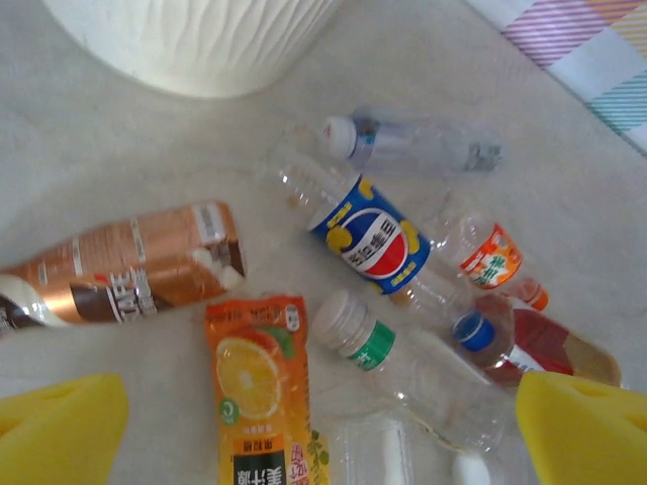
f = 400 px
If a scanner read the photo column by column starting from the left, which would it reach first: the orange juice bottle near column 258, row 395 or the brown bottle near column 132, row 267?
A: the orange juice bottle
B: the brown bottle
B
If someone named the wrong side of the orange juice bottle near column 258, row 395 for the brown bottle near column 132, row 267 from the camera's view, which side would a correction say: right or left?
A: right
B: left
B
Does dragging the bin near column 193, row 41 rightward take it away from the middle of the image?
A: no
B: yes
A
